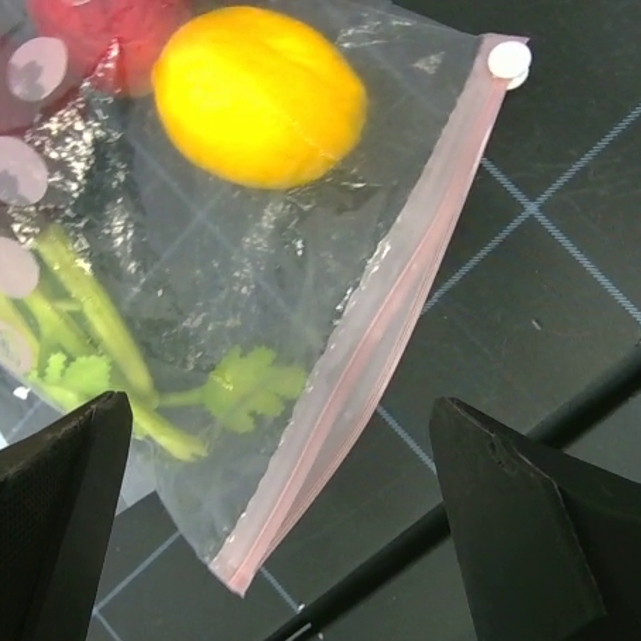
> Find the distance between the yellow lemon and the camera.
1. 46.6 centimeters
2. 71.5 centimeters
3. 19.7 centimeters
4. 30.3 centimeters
3.
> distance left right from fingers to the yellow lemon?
Left: 0.7 centimeters
